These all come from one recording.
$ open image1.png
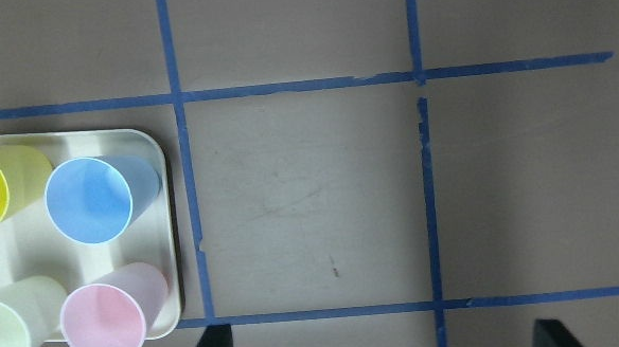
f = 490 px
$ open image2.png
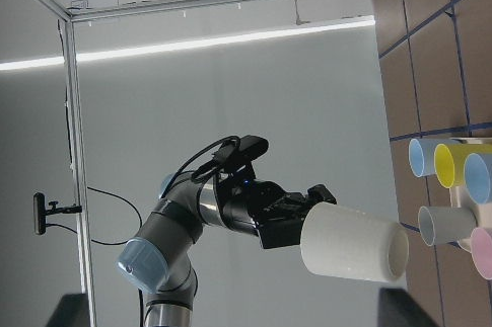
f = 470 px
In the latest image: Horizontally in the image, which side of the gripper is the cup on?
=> right
